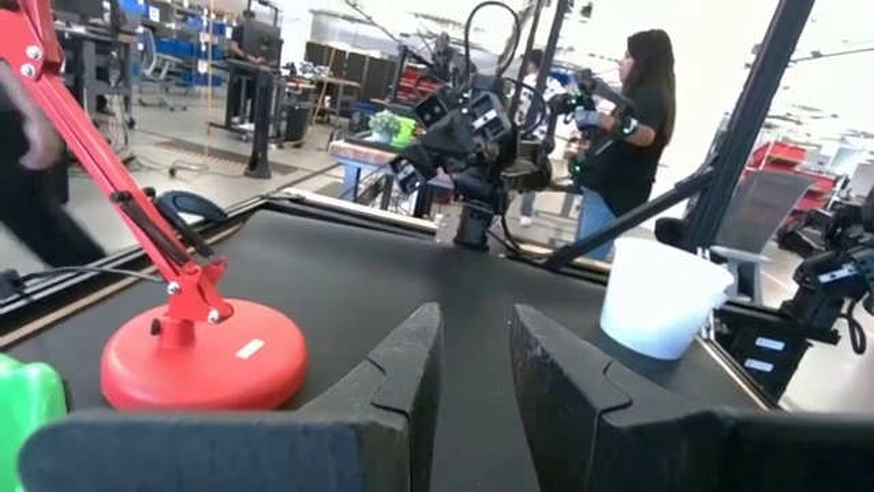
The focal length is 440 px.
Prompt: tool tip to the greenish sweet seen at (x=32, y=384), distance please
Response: Approximately 5.4 inches

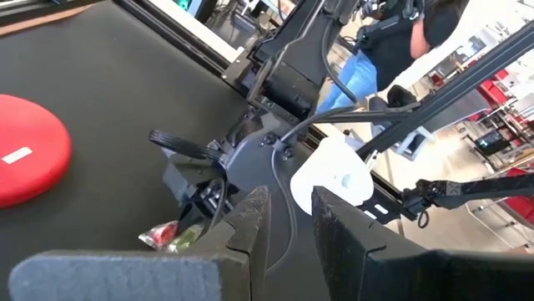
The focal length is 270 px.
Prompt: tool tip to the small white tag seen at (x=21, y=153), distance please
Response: Approximately 14.2 inches

